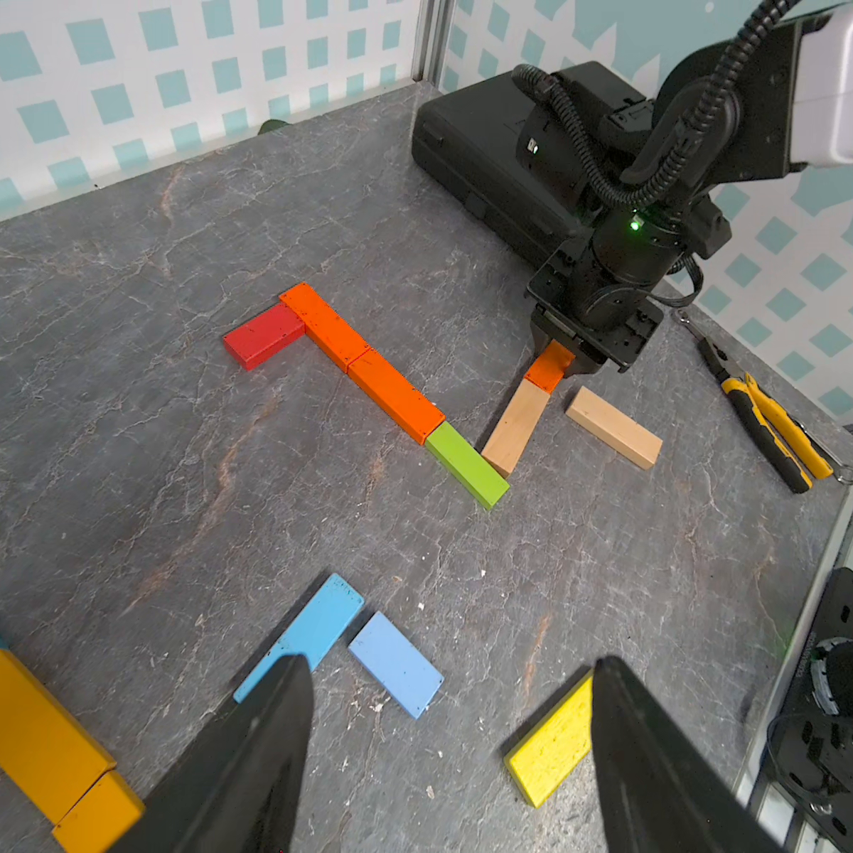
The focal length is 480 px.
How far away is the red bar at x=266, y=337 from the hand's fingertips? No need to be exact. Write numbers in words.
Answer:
thirty-six centimetres
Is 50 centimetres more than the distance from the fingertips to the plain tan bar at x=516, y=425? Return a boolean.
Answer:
true
